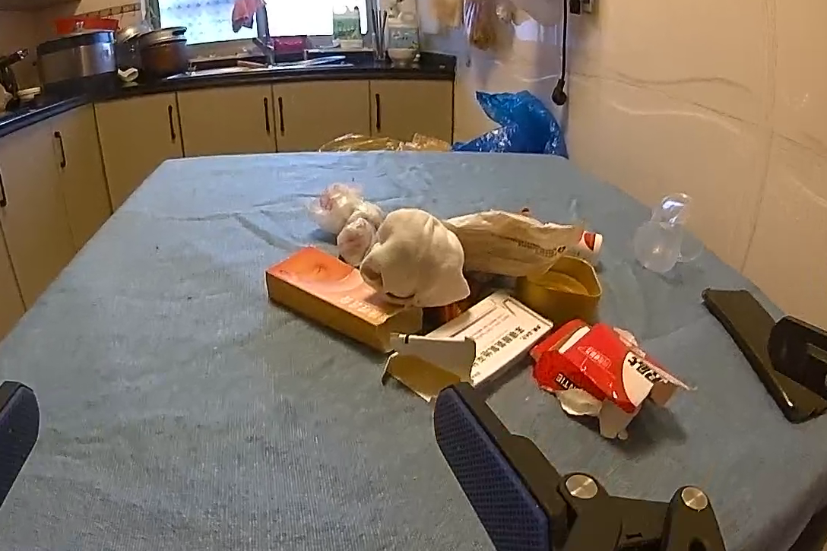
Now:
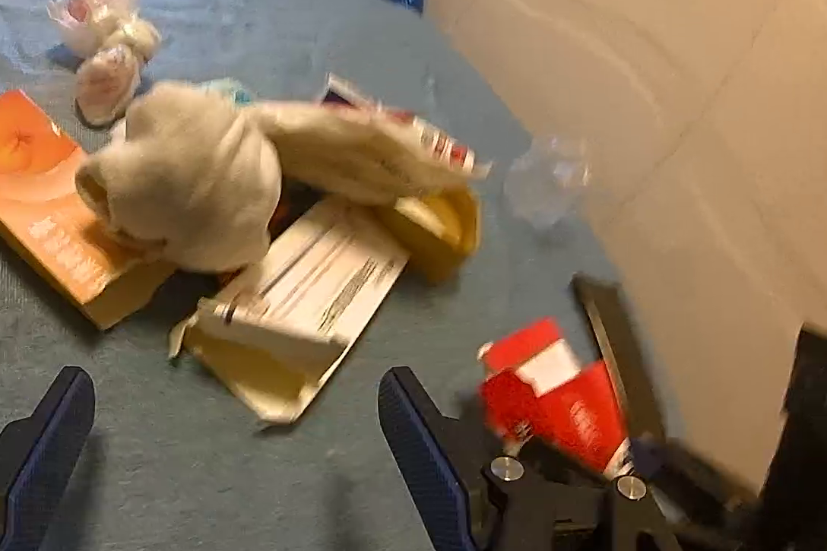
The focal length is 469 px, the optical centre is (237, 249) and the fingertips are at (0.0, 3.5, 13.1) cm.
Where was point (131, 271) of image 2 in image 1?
[399, 314]
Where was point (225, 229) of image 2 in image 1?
[439, 273]
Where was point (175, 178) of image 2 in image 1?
[408, 248]
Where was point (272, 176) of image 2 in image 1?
[456, 243]
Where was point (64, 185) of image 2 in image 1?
[350, 284]
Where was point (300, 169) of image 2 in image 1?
[475, 259]
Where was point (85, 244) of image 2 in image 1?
[370, 304]
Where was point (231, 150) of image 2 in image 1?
[430, 230]
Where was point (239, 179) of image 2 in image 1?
[438, 243]
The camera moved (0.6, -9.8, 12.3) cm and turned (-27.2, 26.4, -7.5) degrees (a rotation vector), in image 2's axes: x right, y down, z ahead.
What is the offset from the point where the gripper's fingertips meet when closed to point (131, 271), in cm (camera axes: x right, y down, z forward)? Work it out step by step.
Match in image 1: (399, 314)
Lens distortion: small
Without the rotation = (399, 314) rotated by (27.2, -26.4, 7.5) degrees = (181, 90)
Shift in y = 90 - 271 = -181 px
Pixels from centre = 90 - 249 = -159 px
Depth = (focal length * move down - pixels from centre * move ahead) / shift = (469 * (-9.8) - (-159) * 12.3) / (-181) = (-4596.2 - (-1955.7)) / (-181) = -2640.5 / (-181) = 14.6 cm
Right of the camera = (x - centre x) * depth / focal length = (131 - 237) * 14.6 / 469 = -3.3 cm
Down from the camera = (y - centre y) * depth / focal length = (271 - 249) * 14.6 / 469 = 0.7 cm
Offset = (right, down, depth) - fingertips = (-3.3, 0.7, 14.6) - (0.0, 3.5, 13.1) = (-3.3, -2.8, 1.5) cm
Between the fingers? no
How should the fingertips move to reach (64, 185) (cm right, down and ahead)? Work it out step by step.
Match in image 1: (350, 284)
Lens distortion: small
Without the rotation = (350, 284) rotated by (27.2, -26.4, 7.5) degrees = (136, 48)
Shift in y = 48 - 185 = -137 px
Pixels from centre = 48 - 249 = -201 px
Depth = (focal length * move down - pixels from centre * move ahead) / shift = (469 * (-9.8) - (-201) * 12.3) / (-137) = (-4596.2 - (-2472.3)) / (-137) = -2123.9 / (-137) = 15.5 cm
Right of the camera ≈ -6.0 cm
Down from the camera ≈ -2.2 cm
Offset = (right, down, depth) - fingertips = (-6.0, -2.2, 15.5) - (0.0, 3.5, 13.1) = (-6.0, -5.7, 2.4) cm
Between the fingers? no
